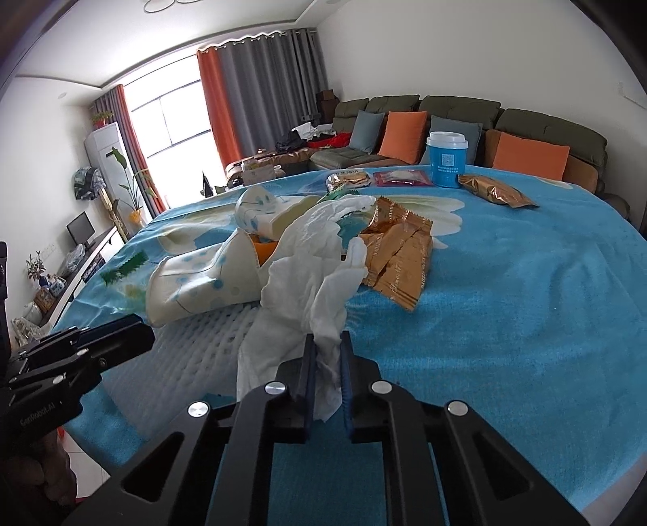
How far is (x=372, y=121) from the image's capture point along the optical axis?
1.811 metres

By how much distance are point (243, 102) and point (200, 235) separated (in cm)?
365.9

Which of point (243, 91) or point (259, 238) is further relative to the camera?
point (243, 91)

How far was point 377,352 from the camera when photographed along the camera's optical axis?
0.128m

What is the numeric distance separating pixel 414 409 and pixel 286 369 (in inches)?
1.97

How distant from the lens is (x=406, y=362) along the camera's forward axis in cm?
11.9

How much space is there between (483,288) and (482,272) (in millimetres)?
18

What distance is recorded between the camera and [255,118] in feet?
9.761

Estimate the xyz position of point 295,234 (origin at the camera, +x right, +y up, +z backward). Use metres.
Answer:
(-0.019, 0.028, -0.154)

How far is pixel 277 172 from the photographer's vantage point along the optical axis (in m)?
1.167

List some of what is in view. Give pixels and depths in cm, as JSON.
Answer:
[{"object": "gold snack bag", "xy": [493, 190], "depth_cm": 24.1}, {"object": "blue lidded cup", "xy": [447, 160], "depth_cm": 27.3}, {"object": "blue floral cloth", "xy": [526, 308], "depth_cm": 12.5}]

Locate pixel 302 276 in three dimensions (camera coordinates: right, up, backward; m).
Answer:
(-0.013, 0.002, -0.133)

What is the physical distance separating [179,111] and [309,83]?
6.630 ft

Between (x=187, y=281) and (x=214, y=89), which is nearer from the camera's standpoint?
(x=187, y=281)

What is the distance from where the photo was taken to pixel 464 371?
4.22 inches

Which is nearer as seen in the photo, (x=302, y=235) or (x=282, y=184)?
(x=302, y=235)

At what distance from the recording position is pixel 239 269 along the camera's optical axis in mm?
144

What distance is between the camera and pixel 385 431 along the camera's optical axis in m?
0.062
